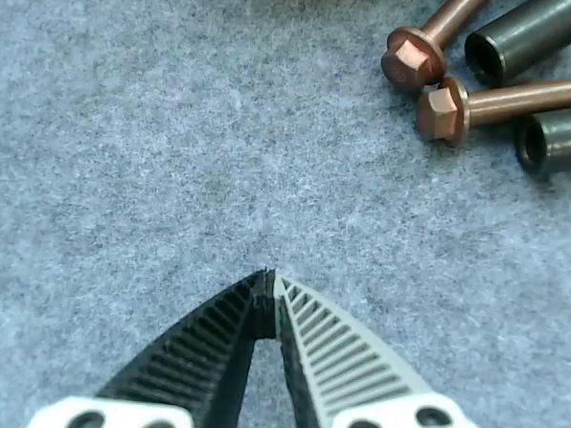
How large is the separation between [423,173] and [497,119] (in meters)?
0.03

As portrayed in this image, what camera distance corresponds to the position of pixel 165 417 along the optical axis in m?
0.07

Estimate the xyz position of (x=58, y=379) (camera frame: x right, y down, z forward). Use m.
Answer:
(-0.071, 0.052, 0.137)

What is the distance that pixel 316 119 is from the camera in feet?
0.45

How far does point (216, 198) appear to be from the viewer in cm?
13.8

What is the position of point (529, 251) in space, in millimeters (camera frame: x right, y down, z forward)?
(72, 11, 127)

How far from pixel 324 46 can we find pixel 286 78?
1.6 cm

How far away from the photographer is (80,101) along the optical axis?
144 mm

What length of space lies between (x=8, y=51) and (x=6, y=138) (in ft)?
0.10

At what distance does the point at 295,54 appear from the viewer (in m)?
0.14

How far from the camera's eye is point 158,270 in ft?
0.45

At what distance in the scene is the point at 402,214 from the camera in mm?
132

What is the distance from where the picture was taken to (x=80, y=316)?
0.14m

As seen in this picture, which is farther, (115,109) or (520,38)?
(115,109)

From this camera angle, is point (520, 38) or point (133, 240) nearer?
point (520, 38)

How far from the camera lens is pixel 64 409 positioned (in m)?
0.07

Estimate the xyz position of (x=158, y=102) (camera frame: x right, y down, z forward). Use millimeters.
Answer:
(-41, -36, 142)

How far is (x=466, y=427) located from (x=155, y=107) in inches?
4.85

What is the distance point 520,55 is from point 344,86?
0.163 feet

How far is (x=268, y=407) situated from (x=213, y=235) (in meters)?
0.06
